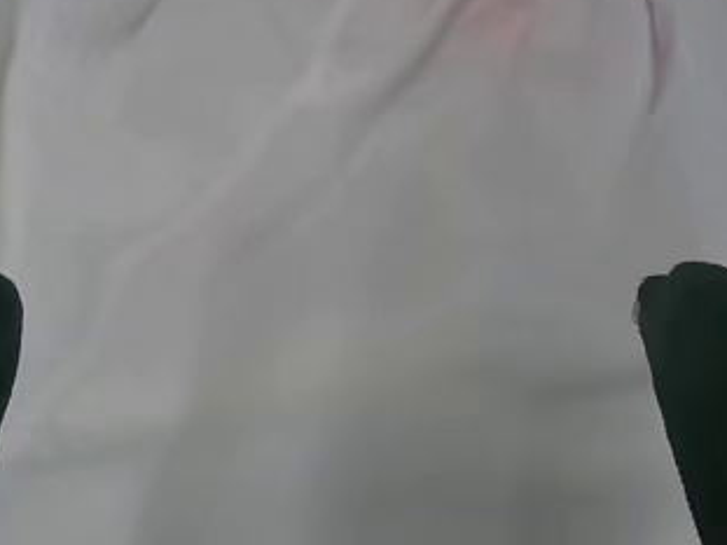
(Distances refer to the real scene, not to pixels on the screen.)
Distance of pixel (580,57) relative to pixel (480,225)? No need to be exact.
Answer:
Just about 56 mm.
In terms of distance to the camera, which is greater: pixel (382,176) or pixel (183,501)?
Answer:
Pixel (382,176) is deeper.
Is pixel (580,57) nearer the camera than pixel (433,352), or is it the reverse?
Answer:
Pixel (433,352) is closest.
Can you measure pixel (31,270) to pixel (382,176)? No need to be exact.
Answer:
Close to 95 mm.
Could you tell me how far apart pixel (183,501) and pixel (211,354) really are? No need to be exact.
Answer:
About 36 mm.
